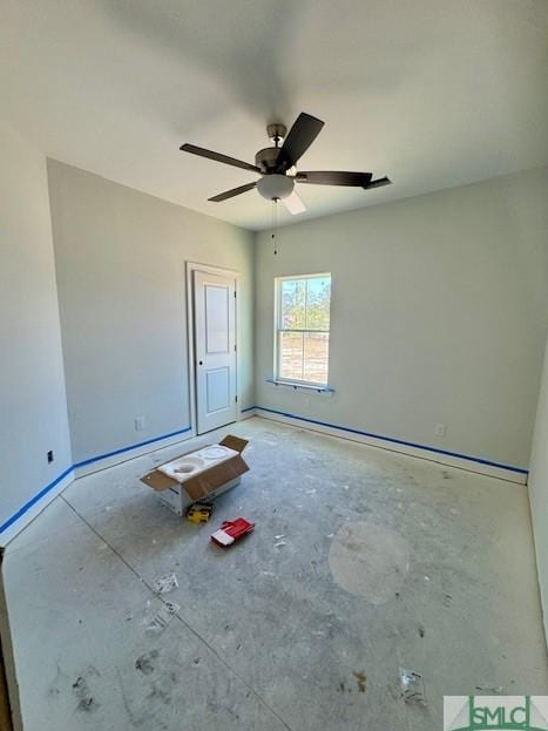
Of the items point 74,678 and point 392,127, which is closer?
point 74,678

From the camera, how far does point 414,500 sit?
94.6 inches

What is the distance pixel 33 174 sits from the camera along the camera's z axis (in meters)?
2.17

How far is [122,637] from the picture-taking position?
4.34 ft

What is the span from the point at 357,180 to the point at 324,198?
48.5 inches

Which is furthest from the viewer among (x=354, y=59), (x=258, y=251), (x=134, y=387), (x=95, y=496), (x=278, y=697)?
(x=258, y=251)

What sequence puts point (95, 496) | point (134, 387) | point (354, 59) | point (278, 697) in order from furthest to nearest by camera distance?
point (134, 387)
point (95, 496)
point (354, 59)
point (278, 697)

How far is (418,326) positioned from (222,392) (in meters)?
2.45

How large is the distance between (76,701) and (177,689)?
0.36 meters

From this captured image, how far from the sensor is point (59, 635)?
1.33m

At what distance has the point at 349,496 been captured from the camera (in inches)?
96.0

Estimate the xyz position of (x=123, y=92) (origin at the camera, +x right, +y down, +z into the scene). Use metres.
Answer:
(-0.84, -1.52, 1.67)

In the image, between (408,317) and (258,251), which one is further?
(258,251)

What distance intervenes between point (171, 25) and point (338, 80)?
831 mm

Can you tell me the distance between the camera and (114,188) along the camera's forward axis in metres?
2.71

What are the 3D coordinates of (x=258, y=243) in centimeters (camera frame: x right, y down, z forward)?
(-21, -170, 418)

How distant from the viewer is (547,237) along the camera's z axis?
2399mm

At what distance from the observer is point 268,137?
6.83ft

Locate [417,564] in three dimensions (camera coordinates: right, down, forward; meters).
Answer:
(0.84, 1.17, 1.76)

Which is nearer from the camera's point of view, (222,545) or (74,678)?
(74,678)

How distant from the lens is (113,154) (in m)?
2.27

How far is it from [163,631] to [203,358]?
266cm

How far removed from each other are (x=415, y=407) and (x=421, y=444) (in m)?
0.38
